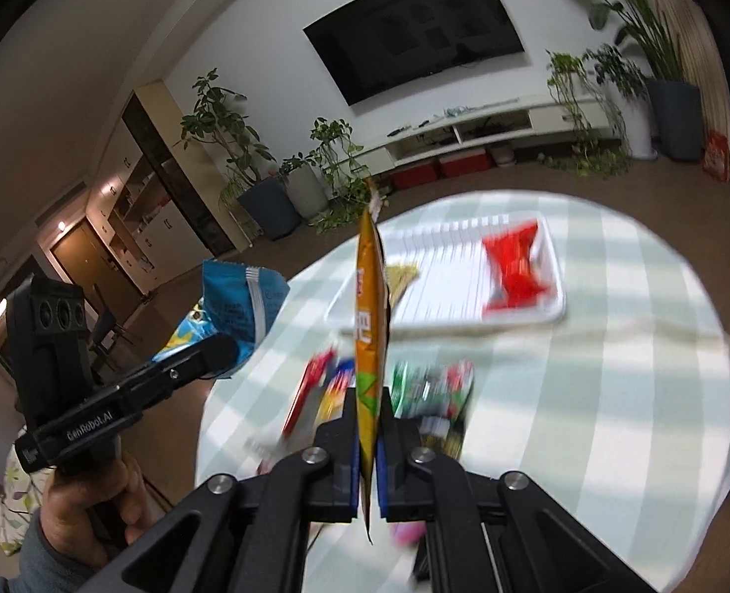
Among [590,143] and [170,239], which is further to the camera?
[170,239]

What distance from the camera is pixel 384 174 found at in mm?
2104

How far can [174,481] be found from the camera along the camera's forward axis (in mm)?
1080

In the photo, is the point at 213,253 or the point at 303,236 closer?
the point at 303,236

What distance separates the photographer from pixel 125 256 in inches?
156.33

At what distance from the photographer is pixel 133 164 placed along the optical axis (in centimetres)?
258.7

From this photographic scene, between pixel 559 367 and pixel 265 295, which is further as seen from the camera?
pixel 559 367

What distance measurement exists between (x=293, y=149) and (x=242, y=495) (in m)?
2.653

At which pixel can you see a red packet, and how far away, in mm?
[512, 267], 277 mm

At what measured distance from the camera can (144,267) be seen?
3974 mm

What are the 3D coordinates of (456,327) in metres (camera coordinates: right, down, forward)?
(0.089, 0.029, 0.286)

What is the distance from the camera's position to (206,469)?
0.990ft

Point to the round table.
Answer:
(636, 371)

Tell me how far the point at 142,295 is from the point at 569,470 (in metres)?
5.857

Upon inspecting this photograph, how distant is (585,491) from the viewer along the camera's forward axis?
0.133 metres

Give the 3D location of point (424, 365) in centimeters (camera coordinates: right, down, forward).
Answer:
(5.7, 6.5, 28.1)

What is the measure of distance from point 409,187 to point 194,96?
234.9cm

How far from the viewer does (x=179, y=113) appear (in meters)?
2.308

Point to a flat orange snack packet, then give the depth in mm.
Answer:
[371,312], 75 mm

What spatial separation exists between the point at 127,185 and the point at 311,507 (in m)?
4.465
